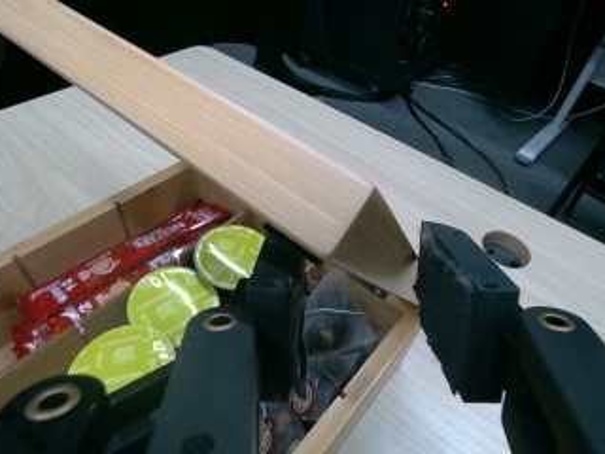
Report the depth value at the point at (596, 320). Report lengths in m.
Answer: Somewhere near 0.353 m.
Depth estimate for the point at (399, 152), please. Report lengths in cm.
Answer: Its depth is about 50.9 cm.
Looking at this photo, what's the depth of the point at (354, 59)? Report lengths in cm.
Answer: I'd estimate 176.1 cm.
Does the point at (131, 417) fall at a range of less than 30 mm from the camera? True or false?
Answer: false
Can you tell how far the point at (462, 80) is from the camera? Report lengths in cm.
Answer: It's 203.8 cm away.
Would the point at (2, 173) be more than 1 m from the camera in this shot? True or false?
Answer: false
